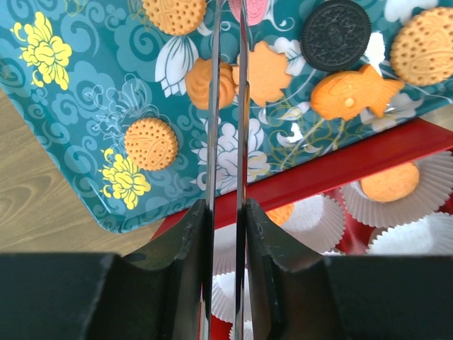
Asked which side of the round tan cookie at (150, 139) the white paper cup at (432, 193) is on, which answer would be a lie, right or left?
Left.
If someone pokes the right side of the round tan cookie at (150, 139) from the camera's perspective, does it slide closer or farther with respect to the pink cookie at (255, 10)?
Farther.
Which edge should a side-to-side scan start from, right or left, if the pink cookie at (255, 10) is meant to come ahead of the white paper cup?
Left.
Which side of the photo, bottom or top, should a crop start from so that the round tan cookie at (150, 139) disappears before the white paper cup?
Top.
Which of the round tan cookie at (150, 139) or the white paper cup would a wiper moving downward from the image's top border reach sooner?
The round tan cookie.
